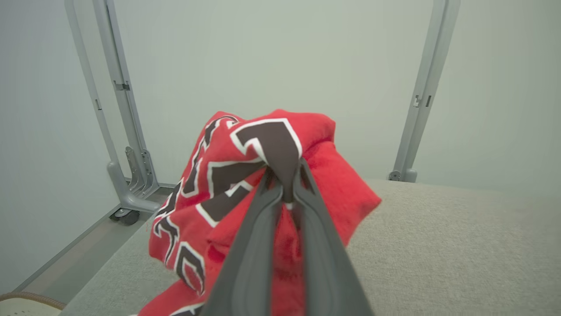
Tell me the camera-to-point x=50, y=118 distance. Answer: 53.2 cm
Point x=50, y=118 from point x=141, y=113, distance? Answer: 28.6 cm
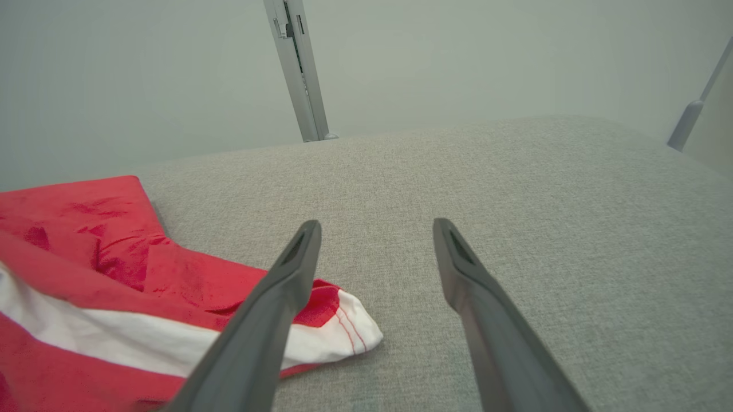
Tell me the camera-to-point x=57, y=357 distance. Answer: 14.4 cm
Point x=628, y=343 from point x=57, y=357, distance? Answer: 30.9 cm
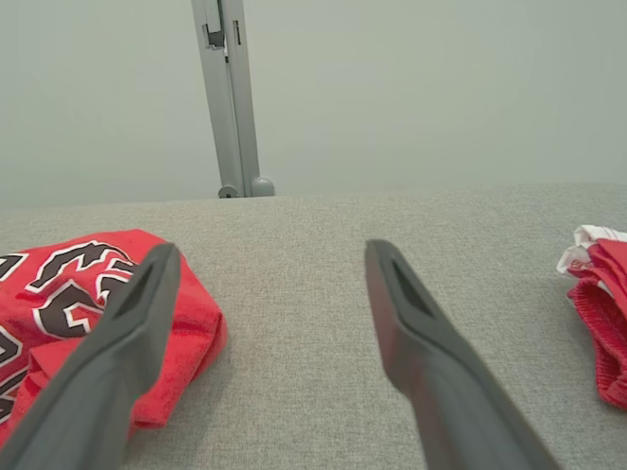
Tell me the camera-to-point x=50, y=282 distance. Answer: 24.7 cm
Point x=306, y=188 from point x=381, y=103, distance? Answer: 18.8 cm
